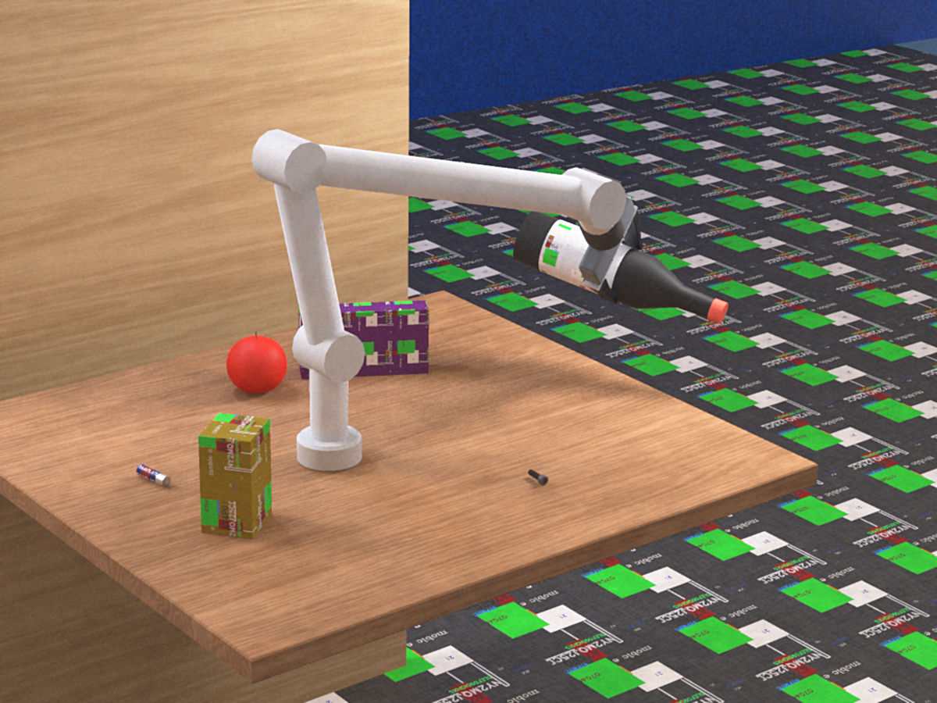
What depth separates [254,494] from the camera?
2.62 m

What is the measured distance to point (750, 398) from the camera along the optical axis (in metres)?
4.87

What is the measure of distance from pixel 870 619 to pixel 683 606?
1.070ft

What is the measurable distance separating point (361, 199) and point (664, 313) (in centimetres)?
203.5

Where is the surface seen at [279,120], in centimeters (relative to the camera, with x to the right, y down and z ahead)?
(-27.5, -33.6, 327.6)

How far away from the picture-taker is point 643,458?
112.63 inches

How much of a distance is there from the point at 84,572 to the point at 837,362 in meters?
2.27

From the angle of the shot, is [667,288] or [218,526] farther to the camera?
[667,288]

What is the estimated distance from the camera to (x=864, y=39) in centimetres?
777.3

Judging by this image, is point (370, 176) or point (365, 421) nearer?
point (370, 176)

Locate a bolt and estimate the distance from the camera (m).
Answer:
[539, 477], 2.778 m

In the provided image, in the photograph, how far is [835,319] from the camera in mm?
5322

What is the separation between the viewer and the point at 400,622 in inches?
97.81

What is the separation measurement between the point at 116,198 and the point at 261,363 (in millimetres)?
349

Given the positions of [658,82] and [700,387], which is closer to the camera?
[700,387]

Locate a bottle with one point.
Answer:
[623,276]

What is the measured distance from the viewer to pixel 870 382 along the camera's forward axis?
4963mm

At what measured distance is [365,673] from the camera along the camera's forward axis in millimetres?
3718

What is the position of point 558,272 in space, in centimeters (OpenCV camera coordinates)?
(12.4, -10.8, 309.4)
